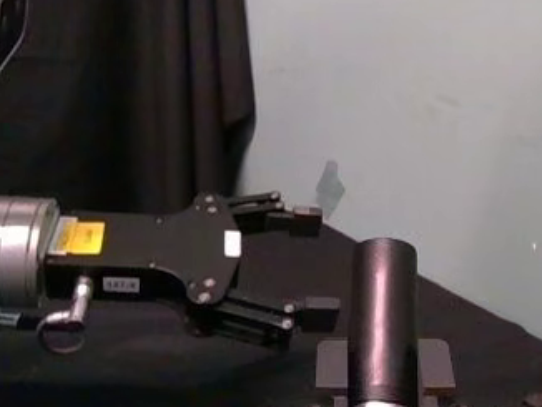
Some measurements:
For this image, determine the depth of pixel (456, 90). No need to be exact. Say it as you would aloud.
five hundred eighty-six millimetres

For this image, determine the depth of pixel (120, 195). No need to be exact. Say it as you would aloud.
one thousand nineteen millimetres

For this image, determine the depth of pixel (263, 85). No need to be exact. Say it as you would aloud.
nine hundred fifty-four millimetres

For this image, determine the depth of pixel (339, 15). No need to be exact. Say it as you would aloud.
seven hundred forty-six millimetres

For this image, determine the depth of pixel (188, 7). No need to be exact. Say it as you would aloud.
nine hundred forty-eight millimetres

For this image, determine the depth of pixel (464, 58). No need to be exact. Say it as you would aloud.
five hundred seventy-one millimetres

what's the real distance pixel (188, 7) to pixel (464, 58)
No need to be exact. Say it as you would aloud.
five hundred two millimetres

